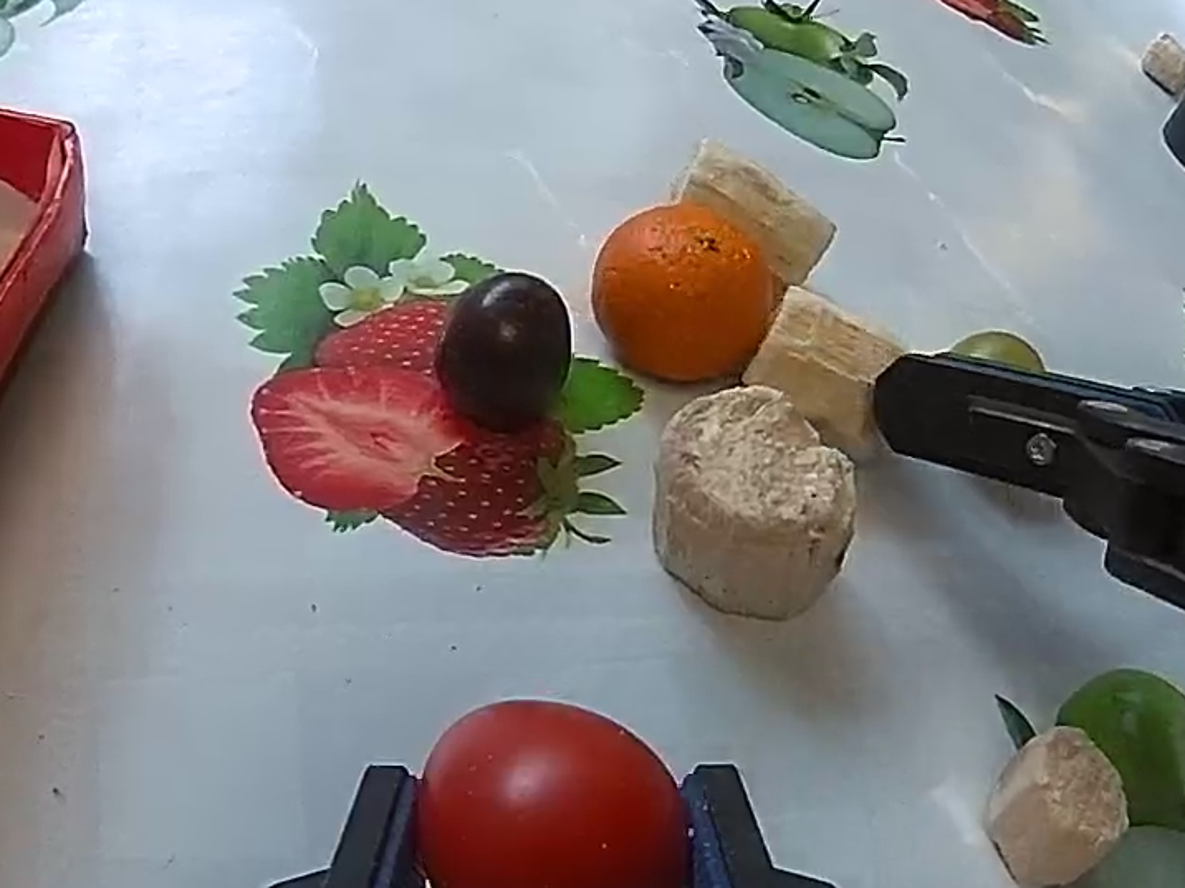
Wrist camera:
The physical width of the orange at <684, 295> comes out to 37 millimetres.
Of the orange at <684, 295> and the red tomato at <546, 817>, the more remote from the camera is the orange.
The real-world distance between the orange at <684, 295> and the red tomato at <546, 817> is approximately 119 millimetres.
